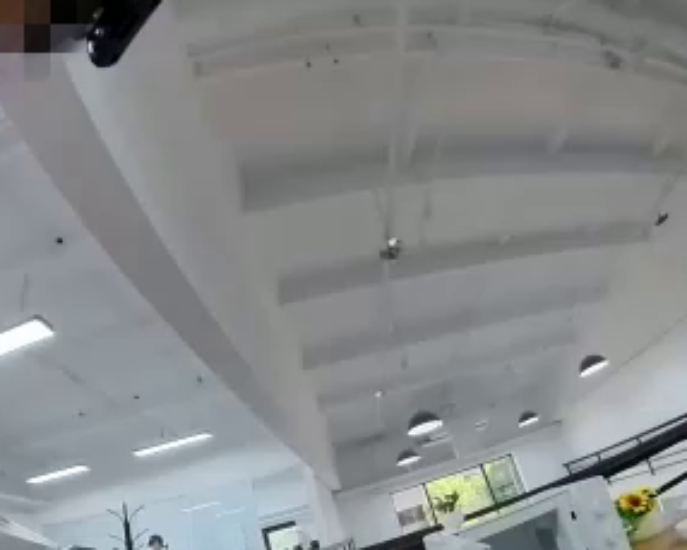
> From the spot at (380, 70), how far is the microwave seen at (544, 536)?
~2.65 m.
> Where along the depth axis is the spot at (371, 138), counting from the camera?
~2.78 m.
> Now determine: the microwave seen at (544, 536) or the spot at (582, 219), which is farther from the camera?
The spot at (582, 219).
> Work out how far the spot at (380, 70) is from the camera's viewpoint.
~2.37 m.
